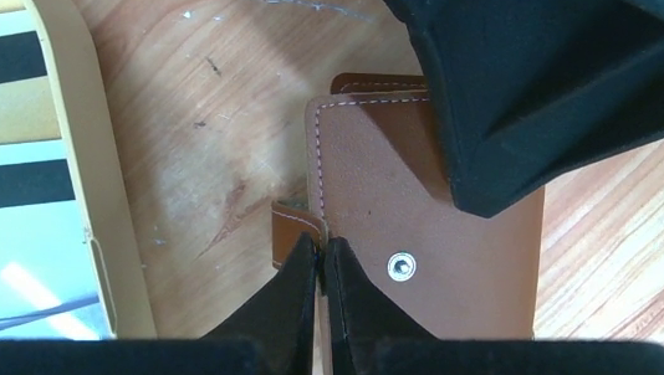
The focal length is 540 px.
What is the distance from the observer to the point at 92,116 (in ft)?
0.46

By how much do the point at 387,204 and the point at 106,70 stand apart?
95 millimetres

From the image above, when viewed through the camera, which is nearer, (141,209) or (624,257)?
(141,209)

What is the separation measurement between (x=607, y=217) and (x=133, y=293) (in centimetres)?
16.4

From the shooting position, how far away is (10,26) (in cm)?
14.9

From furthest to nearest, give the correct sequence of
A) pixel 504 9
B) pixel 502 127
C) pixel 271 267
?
pixel 271 267, pixel 502 127, pixel 504 9

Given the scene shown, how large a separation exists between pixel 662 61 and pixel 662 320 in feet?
0.49

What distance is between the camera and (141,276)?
16.4 cm

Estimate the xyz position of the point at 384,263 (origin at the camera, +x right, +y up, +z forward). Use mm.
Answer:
(16, -23, 160)

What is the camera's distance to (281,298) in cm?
9.6

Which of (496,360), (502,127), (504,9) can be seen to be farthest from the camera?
(502,127)

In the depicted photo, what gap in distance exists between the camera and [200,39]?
0.537 ft

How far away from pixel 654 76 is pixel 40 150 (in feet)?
0.52

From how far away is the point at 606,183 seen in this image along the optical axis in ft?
0.63

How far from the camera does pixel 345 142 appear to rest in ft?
0.49

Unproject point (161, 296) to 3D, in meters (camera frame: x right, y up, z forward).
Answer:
(-0.058, -0.037, 0.181)

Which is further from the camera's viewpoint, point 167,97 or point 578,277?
point 578,277

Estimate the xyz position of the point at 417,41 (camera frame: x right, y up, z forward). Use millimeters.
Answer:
(15, 25, 91)

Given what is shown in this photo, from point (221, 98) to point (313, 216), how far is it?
0.05 meters

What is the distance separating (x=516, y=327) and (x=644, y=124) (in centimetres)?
8.8

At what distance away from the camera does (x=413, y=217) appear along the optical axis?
0.16 m

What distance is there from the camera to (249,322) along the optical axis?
0.278 feet
